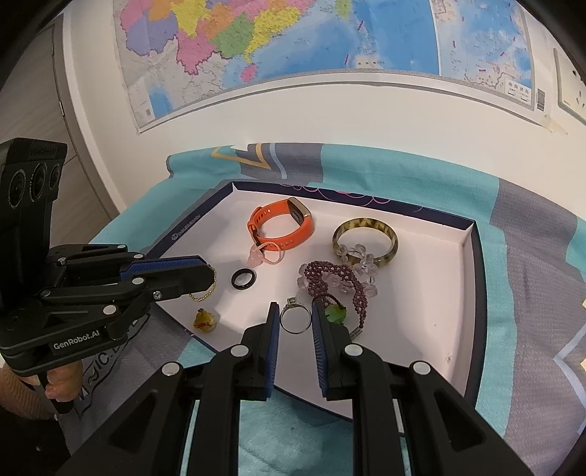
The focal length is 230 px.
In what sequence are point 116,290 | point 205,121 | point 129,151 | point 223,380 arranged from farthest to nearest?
1. point 129,151
2. point 205,121
3. point 116,290
4. point 223,380

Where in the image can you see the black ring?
[242, 279]

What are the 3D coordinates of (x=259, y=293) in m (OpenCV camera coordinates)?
(-0.029, 0.033, 0.184)

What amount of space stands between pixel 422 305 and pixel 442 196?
17.1 cm

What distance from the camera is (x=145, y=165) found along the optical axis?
629 mm

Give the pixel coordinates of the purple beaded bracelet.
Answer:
(331, 278)

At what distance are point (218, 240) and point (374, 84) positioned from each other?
0.890 feet

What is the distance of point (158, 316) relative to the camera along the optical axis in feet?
0.597

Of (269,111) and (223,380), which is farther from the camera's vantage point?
(269,111)

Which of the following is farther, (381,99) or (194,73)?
(194,73)

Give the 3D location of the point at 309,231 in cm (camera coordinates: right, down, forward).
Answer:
(1.5, -2.1, 21.5)

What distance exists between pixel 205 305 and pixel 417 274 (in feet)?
0.609

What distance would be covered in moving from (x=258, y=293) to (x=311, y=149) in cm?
22.8

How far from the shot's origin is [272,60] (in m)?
0.238

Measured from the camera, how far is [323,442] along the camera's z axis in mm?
97

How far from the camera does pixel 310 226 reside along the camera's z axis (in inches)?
8.35

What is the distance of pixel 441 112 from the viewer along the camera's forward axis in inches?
7.38

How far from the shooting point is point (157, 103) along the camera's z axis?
395mm

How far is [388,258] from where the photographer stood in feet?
0.583

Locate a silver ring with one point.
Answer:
(284, 318)
